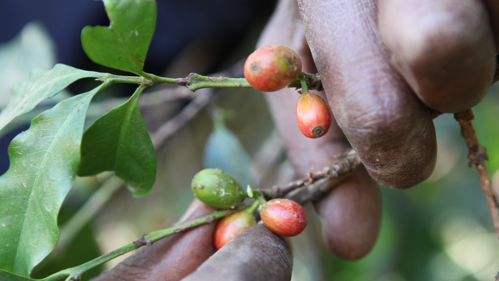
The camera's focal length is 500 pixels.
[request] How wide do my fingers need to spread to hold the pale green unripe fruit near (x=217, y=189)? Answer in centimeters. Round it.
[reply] 1 cm wide.
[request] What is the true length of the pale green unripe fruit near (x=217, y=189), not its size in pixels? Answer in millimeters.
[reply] It measures roughly 16 mm.
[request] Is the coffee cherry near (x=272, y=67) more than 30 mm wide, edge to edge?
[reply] no
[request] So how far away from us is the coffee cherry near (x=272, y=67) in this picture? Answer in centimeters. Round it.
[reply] Approximately 11 cm.
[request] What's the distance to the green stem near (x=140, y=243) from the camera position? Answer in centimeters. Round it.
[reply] 14 cm, roughly.
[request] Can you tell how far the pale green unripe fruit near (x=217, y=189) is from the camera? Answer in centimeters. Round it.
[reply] Looks like 14 cm.
